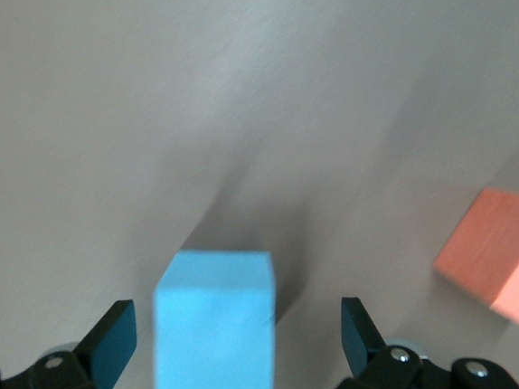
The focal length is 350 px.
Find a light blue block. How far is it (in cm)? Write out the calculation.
Position in the image: (214, 298)
Edge pixels: (155, 321), (274, 321)
Span in pixels = 274 - 155 = 119 px
True span ≈ 5.9 cm
Depth = focal length · true span / span in pixels = 350 · 5.9 / 119 = 17.4 cm
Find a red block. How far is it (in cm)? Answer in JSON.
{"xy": [495, 255], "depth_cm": 19.3}
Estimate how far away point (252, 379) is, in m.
0.175
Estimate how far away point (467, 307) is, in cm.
24.0
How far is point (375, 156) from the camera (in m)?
0.226
